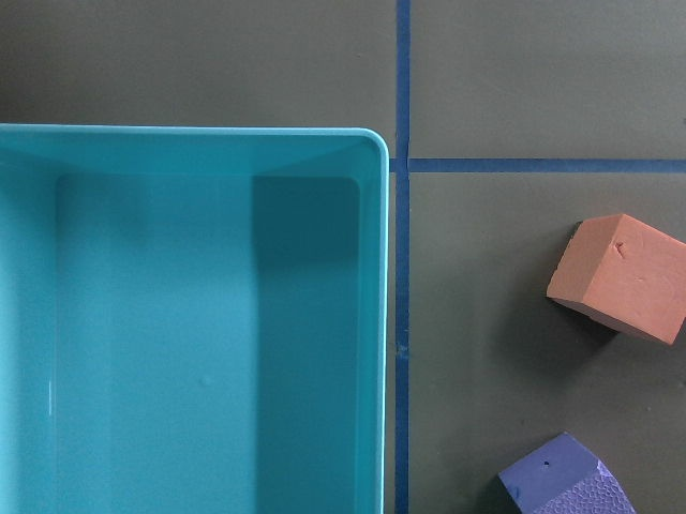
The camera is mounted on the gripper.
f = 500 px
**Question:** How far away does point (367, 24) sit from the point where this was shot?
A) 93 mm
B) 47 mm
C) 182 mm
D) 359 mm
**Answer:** D

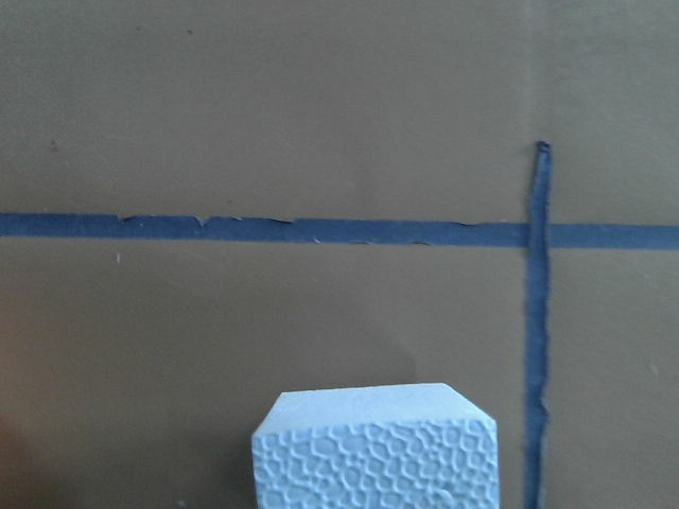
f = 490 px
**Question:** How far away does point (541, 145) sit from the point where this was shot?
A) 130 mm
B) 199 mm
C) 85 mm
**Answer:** B

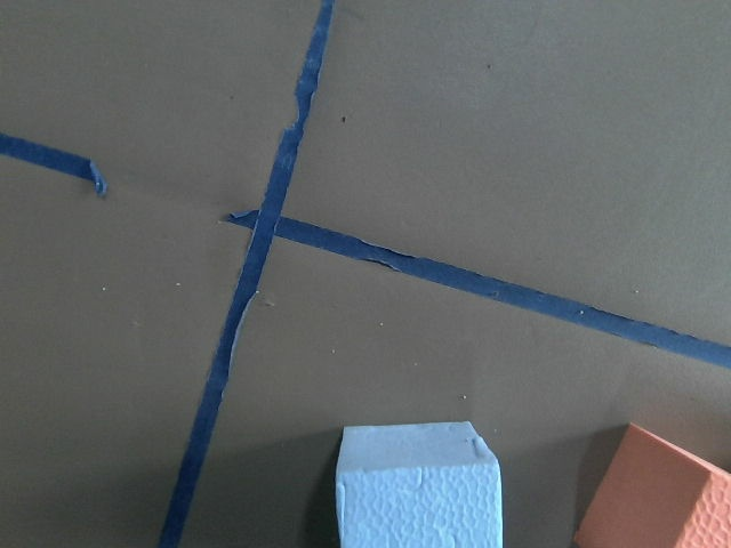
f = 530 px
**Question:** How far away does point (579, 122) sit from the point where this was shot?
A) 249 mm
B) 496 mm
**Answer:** A

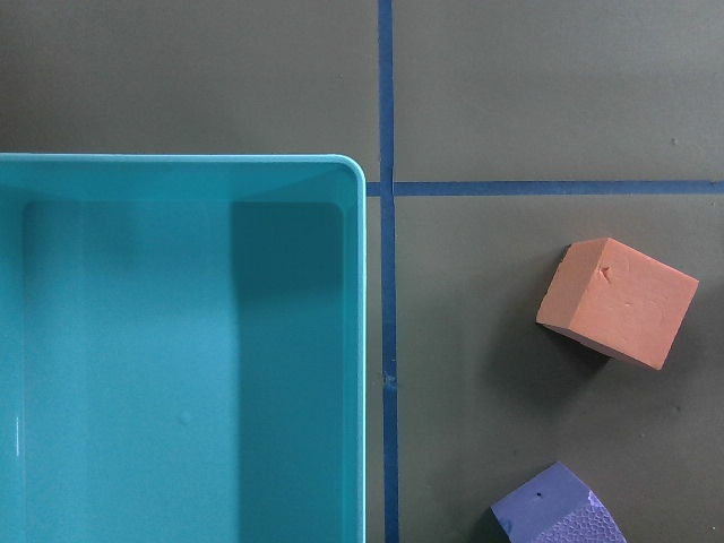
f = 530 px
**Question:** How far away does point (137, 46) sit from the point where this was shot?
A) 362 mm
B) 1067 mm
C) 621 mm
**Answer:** A

